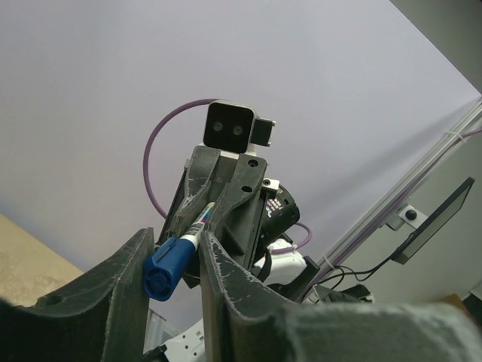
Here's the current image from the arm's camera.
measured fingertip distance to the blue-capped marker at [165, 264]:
0.032m
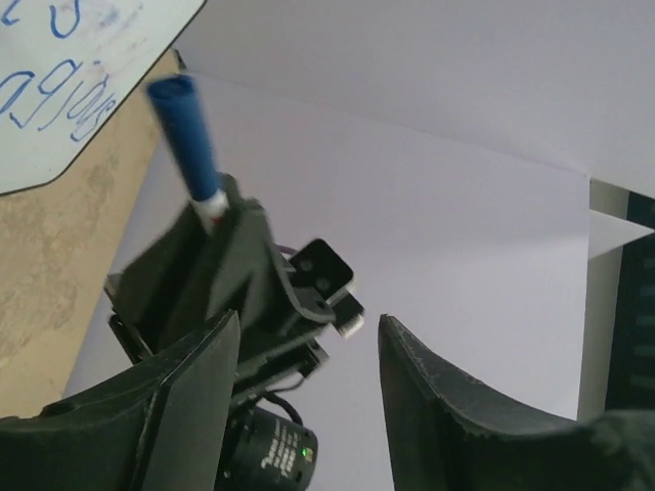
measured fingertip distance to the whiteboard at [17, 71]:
0.318m
